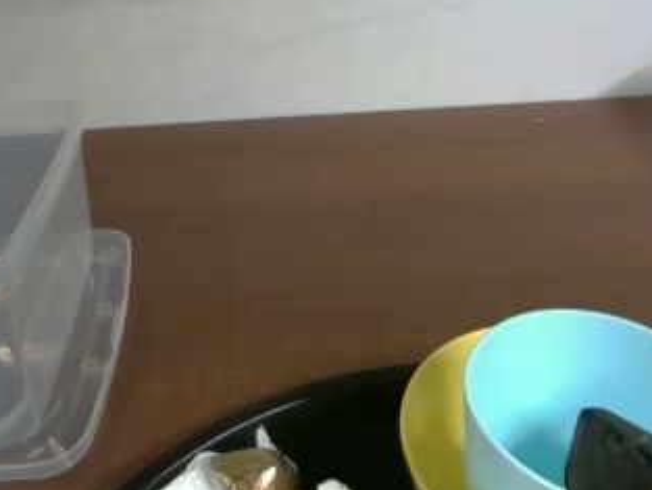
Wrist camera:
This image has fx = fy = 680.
What's the z-distance of point <244, 151> from the camera?
(A) 1.196m (B) 0.565m
B

Find which of point <223, 451> and point <438, 188> lies farther from the camera.
(A) point <438, 188> (B) point <223, 451>
A

What's the range from the camera to point <280, 270>?
(A) 0.424m (B) 0.288m
A

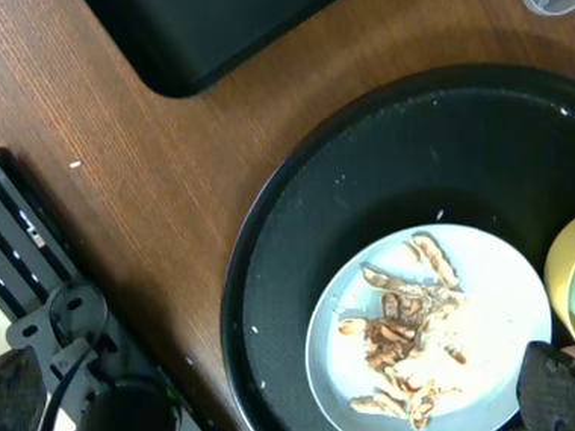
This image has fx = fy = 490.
What's the z-distance of point <333, 117> from the camera?
(A) 0.215m (B) 0.332m (C) 0.139m (D) 0.514m
B

Find which of point <537, 127> and point <31, 424> lies farther from the camera.
(A) point <31, 424> (B) point <537, 127>
B

What's the range from the camera to point <136, 336>?
(A) 0.176m (B) 0.340m
B

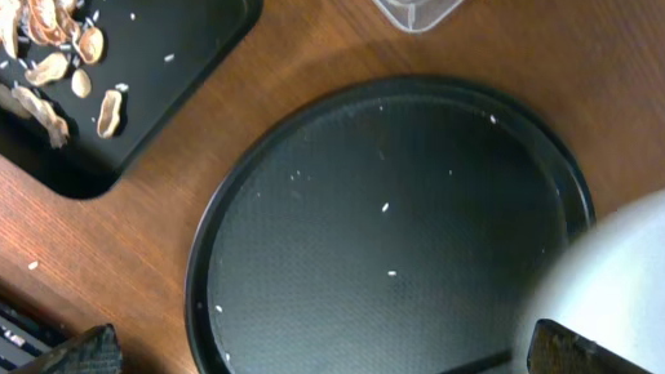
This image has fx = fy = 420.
What's the z-distance of the bare tray at pixel <393, 222> from the camera?
(A) 0.356m (B) 0.523m
A

Find which of point <257, 292> and point <552, 301> lies farther from the camera.
(A) point <552, 301> (B) point <257, 292>
A

What's the range from the camera to point <291, 1>?
(A) 0.590m (B) 0.305m (C) 1.141m (D) 2.204m
B

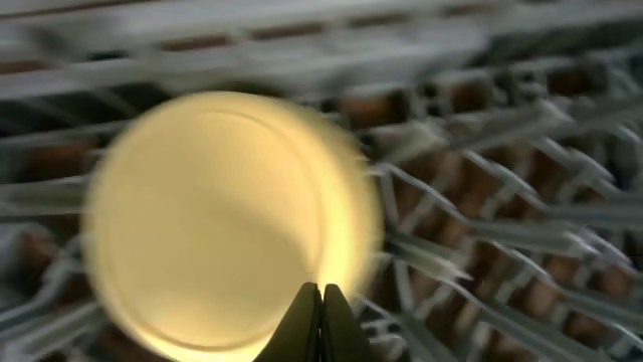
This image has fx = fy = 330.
What's the z-distance of point <598, 336> from the camera?
(A) 0.134m (B) 0.214m
B

Find which of point <24, 341> and the blurred bowl at pixel <210, 221> lies farther from the camera.
(A) the blurred bowl at pixel <210, 221> (B) point <24, 341>
B

What's the range from the camera to point <199, 288>?
(A) 0.123m (B) 0.063m
A

